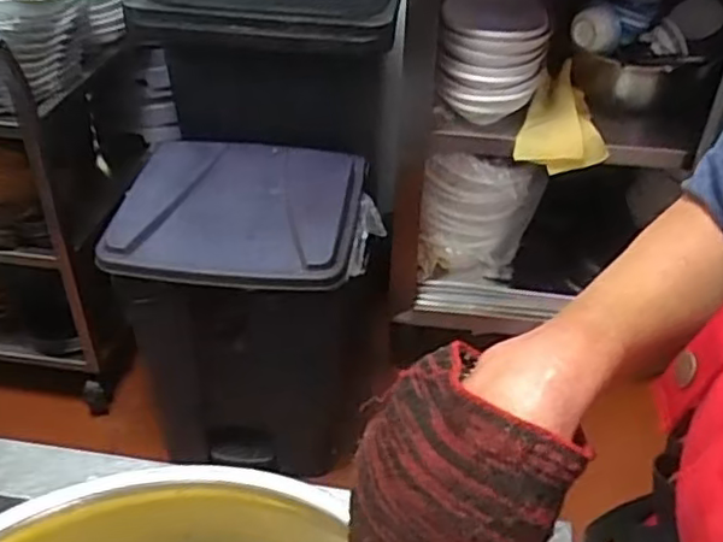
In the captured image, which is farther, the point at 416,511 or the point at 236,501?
the point at 236,501

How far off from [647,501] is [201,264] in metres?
0.822

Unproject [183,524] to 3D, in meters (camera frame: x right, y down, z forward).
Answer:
(-0.109, 0.156, 0.466)

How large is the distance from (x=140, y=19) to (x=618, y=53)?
89.3 cm

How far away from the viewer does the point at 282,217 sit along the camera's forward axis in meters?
1.235

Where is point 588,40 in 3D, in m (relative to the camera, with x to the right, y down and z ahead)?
(0.438, -0.445, 1.439)

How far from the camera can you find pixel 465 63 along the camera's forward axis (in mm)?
1331

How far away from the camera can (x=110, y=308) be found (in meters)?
1.489

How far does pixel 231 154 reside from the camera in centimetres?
136.1

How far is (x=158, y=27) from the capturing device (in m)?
1.235

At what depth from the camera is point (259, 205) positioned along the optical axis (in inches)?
49.12

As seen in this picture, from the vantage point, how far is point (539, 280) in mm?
1662

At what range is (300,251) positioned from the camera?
1205 millimetres

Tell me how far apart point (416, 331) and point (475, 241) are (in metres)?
0.235

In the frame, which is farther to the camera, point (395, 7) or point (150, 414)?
point (150, 414)

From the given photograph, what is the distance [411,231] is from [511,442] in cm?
130.9

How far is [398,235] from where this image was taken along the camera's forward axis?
1572mm

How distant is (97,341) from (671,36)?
125.7 centimetres

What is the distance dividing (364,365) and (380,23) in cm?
72.2

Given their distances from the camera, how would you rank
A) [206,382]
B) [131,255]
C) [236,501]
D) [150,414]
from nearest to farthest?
[236,501], [131,255], [206,382], [150,414]

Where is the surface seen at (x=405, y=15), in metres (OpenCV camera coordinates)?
(0.071, -0.411, 1.208)

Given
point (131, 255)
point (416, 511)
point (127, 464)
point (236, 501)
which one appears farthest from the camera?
point (131, 255)

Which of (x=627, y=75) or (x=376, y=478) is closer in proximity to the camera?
(x=376, y=478)
